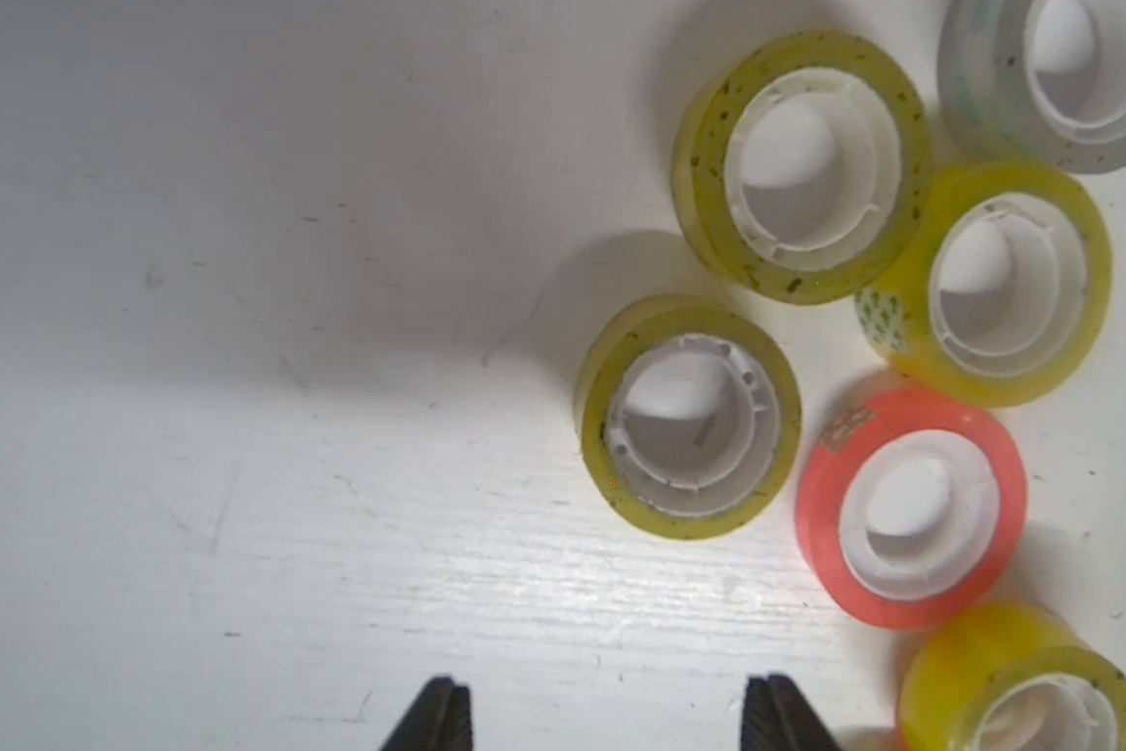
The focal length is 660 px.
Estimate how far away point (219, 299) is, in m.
0.131
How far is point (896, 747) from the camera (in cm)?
17.3
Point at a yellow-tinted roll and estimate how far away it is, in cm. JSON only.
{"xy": [997, 339], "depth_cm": 14.8}
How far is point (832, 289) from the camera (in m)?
0.130
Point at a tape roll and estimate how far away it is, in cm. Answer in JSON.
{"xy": [789, 262], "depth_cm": 13.1}
